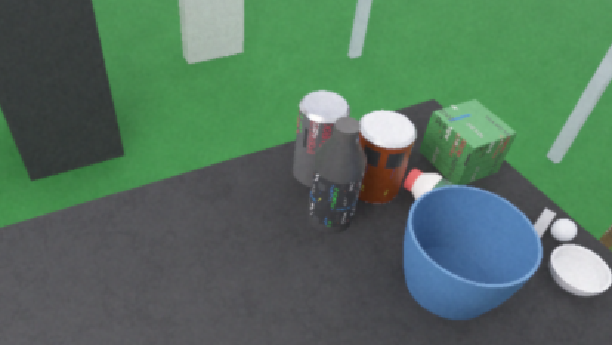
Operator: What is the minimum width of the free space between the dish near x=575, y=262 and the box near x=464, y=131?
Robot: 15.3cm
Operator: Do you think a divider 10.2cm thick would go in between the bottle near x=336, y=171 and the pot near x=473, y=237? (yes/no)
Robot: no
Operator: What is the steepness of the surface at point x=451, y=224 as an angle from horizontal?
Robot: 77°
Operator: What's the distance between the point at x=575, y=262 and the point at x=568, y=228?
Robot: 4.5cm
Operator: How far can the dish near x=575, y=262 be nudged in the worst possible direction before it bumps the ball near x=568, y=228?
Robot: 1.3cm
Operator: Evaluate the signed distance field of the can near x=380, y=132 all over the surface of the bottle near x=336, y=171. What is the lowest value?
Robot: 2.1cm
